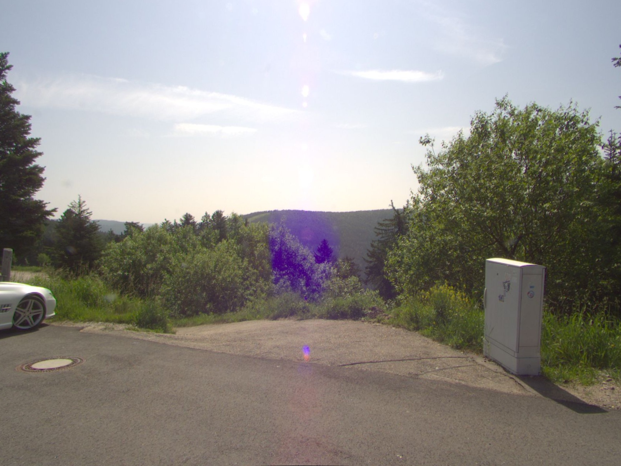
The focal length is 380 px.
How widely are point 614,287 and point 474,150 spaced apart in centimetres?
692

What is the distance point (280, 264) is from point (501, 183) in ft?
38.3

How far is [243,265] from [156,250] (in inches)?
388

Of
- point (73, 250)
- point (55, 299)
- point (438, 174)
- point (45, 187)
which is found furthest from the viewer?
point (73, 250)

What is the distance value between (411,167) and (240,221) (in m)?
9.03

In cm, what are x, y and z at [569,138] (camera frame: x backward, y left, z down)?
(-1050, -701, -246)

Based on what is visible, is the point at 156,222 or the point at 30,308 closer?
the point at 30,308

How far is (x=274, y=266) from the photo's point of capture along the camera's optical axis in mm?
18286

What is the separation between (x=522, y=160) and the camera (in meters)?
10.5

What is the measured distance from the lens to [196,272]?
14784 millimetres

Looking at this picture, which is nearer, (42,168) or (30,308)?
(30,308)

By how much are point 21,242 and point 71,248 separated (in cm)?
1178

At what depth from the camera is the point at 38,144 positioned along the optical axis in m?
18.1

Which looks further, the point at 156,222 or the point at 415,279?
the point at 156,222

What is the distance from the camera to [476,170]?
10.5 metres

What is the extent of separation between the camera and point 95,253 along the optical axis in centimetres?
2773

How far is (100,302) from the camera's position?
360 inches

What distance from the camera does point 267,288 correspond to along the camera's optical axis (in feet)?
52.1

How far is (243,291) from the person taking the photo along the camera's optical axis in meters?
14.9

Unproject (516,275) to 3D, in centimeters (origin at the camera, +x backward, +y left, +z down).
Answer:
(-476, -255, 51)

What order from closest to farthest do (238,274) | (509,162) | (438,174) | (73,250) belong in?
(509,162) → (438,174) → (238,274) → (73,250)

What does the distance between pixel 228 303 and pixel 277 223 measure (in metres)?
5.89

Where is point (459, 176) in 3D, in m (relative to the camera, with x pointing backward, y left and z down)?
(-10.34, -3.99, -1.45)
